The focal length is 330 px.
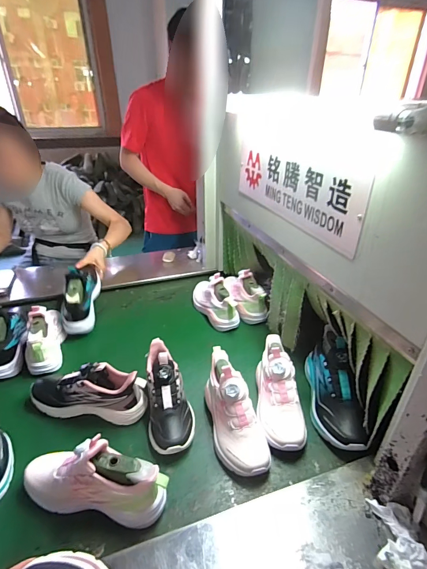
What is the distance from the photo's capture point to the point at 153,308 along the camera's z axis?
1.01 meters

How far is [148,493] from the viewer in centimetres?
48.5

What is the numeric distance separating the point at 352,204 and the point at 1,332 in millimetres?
774

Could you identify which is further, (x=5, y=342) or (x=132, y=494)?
(x=5, y=342)

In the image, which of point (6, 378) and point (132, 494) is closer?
point (132, 494)

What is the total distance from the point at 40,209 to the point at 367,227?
1.14m

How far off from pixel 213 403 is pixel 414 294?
41.5 cm

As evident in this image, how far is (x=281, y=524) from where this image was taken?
0.50 m

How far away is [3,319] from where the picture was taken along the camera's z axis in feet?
2.58

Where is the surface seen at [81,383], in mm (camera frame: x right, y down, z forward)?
(-256, 192, 631)

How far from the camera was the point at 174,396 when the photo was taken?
0.64m

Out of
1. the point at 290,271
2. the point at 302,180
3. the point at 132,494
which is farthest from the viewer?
the point at 290,271

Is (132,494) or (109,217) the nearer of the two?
(132,494)

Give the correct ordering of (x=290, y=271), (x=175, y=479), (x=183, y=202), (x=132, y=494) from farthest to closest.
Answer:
(x=183, y=202) > (x=290, y=271) > (x=175, y=479) > (x=132, y=494)

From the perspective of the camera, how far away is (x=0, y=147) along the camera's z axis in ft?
3.69

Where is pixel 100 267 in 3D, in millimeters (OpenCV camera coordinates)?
(-362, -52, 1062)

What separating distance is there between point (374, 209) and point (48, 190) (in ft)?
3.65

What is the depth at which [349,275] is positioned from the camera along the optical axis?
1.803 feet

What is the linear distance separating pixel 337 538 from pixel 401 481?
125mm

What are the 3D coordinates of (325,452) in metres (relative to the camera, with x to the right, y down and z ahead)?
(0.208, 0.313, 0.595)

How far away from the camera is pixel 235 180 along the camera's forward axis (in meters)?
0.91

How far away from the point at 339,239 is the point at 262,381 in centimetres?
33.0

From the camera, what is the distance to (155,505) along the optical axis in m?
0.51
